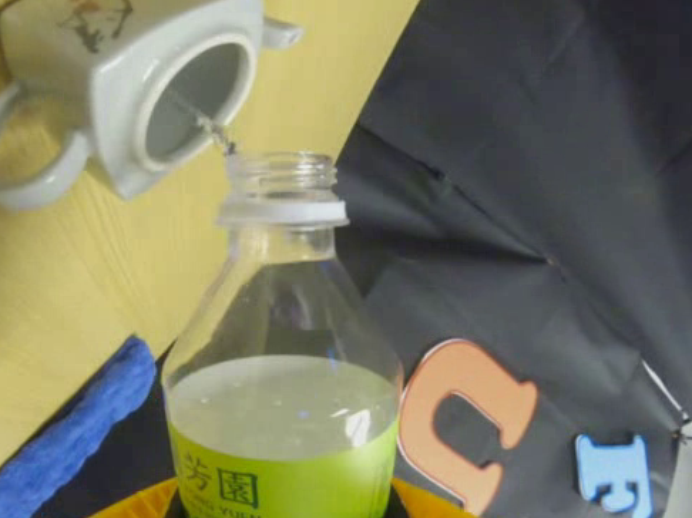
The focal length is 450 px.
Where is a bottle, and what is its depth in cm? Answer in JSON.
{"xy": [282, 367], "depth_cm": 9.9}
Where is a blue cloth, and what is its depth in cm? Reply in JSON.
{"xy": [42, 467], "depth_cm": 39.4}
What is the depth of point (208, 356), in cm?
10.3
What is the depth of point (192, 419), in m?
0.100
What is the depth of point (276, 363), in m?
0.099
